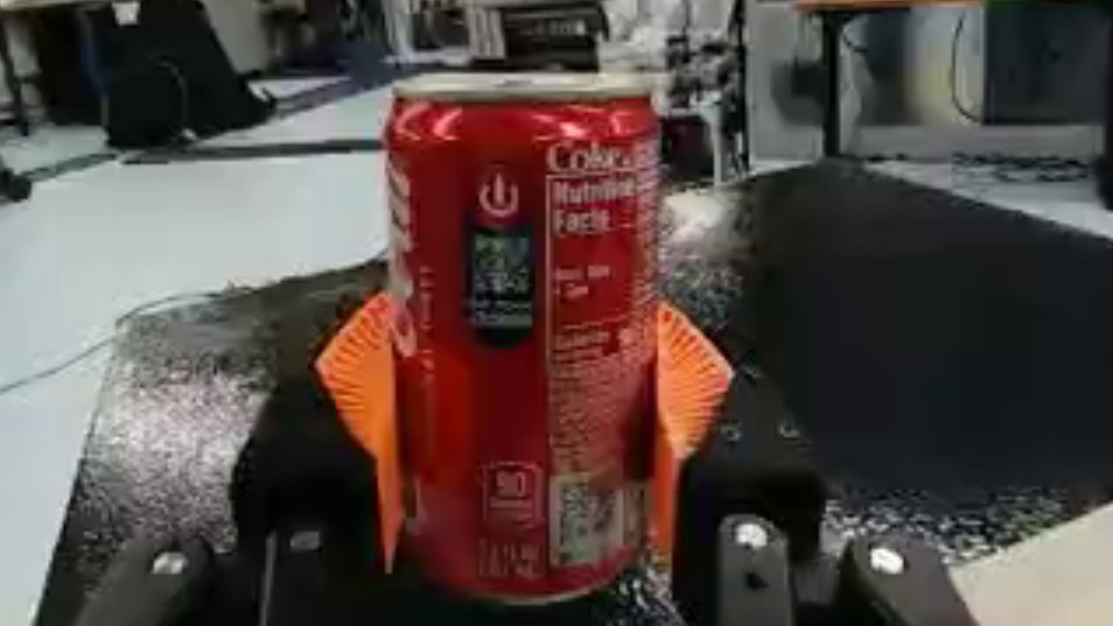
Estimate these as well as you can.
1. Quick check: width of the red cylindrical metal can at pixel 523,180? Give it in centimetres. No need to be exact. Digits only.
5
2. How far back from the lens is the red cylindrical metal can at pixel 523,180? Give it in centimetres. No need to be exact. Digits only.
16
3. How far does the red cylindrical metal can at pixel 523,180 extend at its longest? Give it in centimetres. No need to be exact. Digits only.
11
